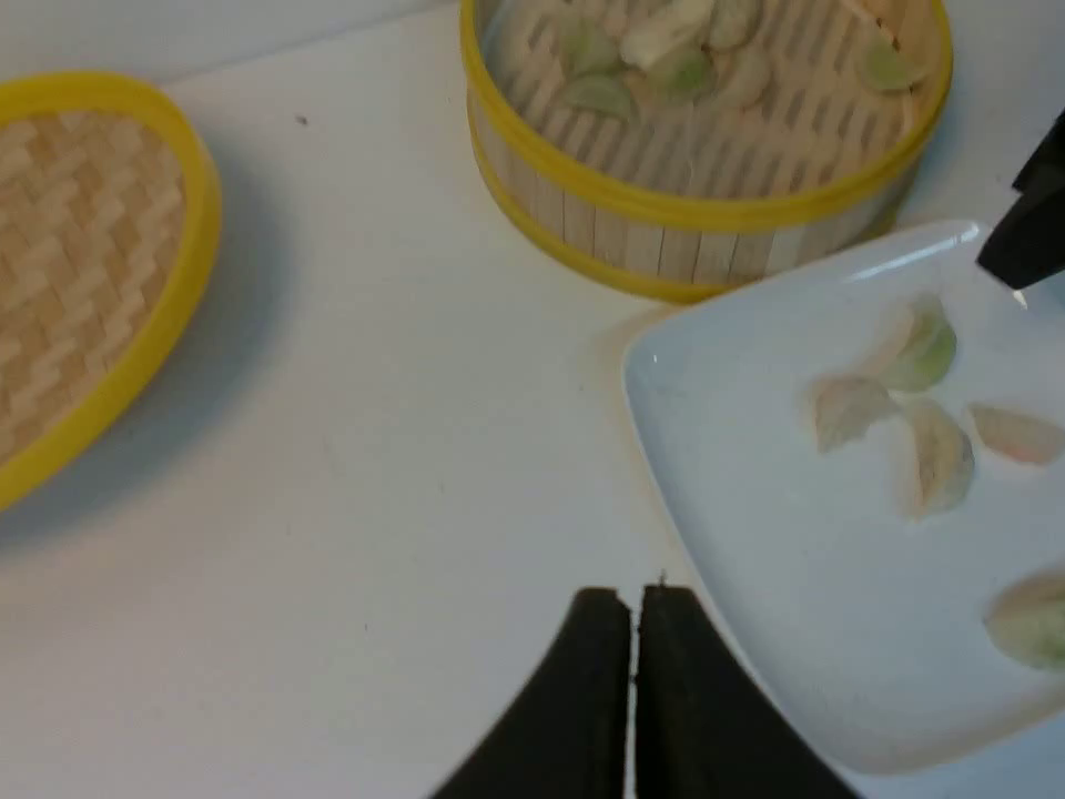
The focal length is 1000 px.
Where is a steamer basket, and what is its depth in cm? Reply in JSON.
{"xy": [688, 201], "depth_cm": 46.6}
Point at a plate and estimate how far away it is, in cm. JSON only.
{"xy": [851, 592], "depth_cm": 45.0}
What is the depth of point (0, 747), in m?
0.402
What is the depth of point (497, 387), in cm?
49.5
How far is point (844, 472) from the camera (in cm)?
47.8
